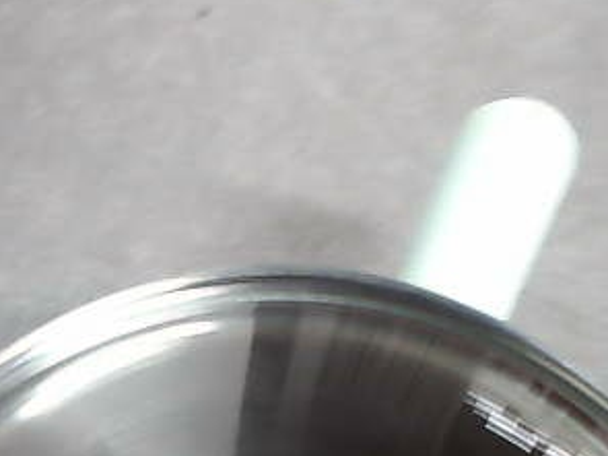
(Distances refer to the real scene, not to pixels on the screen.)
Measured point to point, the spot at (190,108) and the spot at (345,364) are 9 in apart.
The spot at (402,176) appears at a camera distance of 15 in.
Looking through the camera, the spot at (155,17) is about 17 in away.
Seen from the camera, the spot at (345,364) lies at a depth of 7 in.
Along the camera's viewing axis, the spot at (190,108) is 16 in out.
The camera is separated from the spot at (326,122) by 16 in.
From the lens, the spot at (29,182) is about 15 in away.
